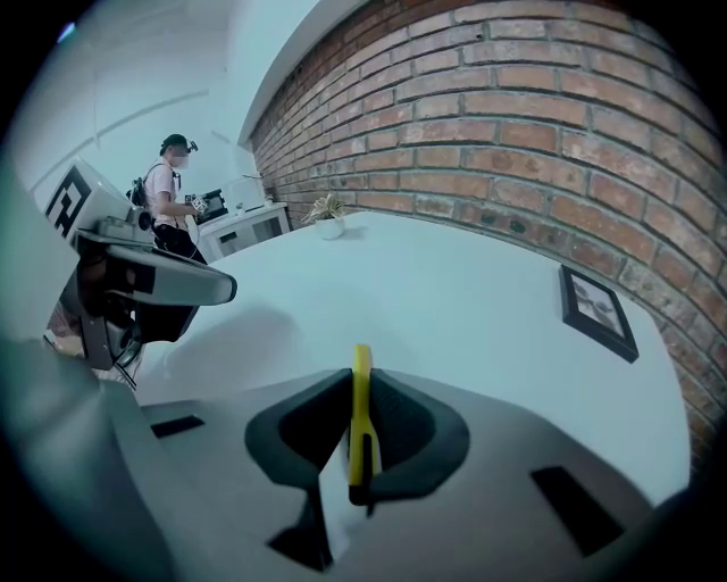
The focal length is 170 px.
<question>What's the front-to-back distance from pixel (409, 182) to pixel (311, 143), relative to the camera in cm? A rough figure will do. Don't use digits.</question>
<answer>Twenty centimetres</answer>
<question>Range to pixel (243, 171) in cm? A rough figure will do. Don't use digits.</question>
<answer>One hundred thirty centimetres</answer>
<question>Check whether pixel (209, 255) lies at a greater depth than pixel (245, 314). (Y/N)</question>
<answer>Y</answer>
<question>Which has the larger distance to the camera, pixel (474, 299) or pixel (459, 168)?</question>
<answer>Pixel (459, 168)</answer>
